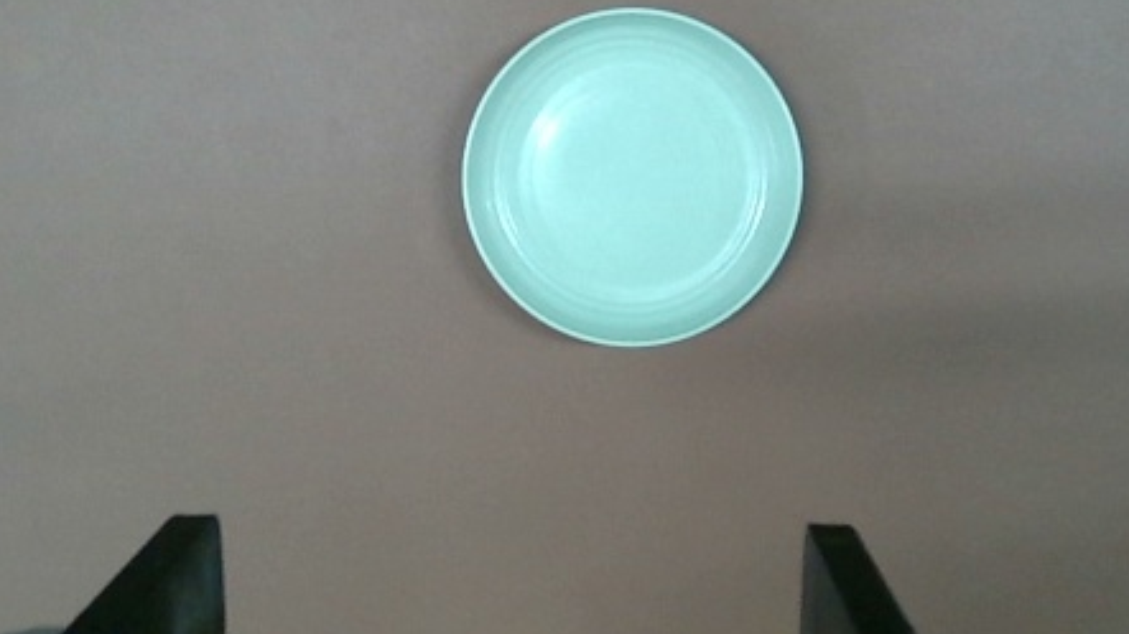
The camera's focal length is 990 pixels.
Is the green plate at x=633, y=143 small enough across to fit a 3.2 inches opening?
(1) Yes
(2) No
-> 2
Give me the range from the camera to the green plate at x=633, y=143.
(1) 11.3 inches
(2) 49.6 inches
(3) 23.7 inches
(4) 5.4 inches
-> 3
